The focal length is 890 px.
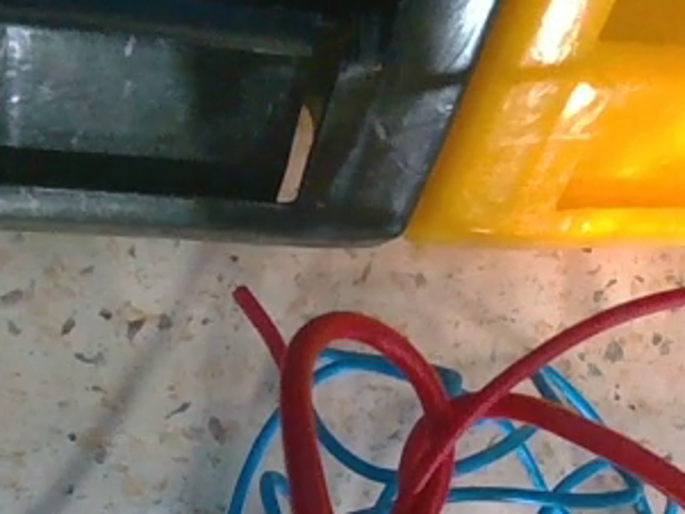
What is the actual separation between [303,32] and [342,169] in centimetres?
1.5

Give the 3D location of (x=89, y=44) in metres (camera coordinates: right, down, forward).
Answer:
(-0.023, -0.019, 0.083)

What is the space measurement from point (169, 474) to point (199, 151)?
53 mm

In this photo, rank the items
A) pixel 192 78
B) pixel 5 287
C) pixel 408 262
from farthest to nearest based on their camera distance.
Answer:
pixel 408 262 → pixel 5 287 → pixel 192 78

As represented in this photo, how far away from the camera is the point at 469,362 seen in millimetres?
141

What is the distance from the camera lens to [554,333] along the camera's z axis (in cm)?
14.7

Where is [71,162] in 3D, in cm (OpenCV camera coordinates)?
(-2.7, -0.9, 9.0)

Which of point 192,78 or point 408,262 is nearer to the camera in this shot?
point 192,78

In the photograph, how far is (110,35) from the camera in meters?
0.083

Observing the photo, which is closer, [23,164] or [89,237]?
[23,164]

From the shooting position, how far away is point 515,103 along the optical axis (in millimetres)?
93

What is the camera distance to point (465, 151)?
0.097 m

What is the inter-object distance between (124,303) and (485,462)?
0.062m

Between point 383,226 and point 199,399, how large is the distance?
4.2 centimetres

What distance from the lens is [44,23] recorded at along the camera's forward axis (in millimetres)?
81

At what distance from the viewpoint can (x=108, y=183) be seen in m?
0.091

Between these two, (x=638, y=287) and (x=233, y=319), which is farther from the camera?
(x=638, y=287)

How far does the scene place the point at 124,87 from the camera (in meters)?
0.086

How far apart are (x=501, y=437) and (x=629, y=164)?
5.3 centimetres

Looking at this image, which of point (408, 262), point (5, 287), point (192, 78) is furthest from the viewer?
point (408, 262)

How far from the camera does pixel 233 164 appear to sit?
0.308ft

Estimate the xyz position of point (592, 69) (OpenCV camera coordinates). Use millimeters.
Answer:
(26, -20, 95)
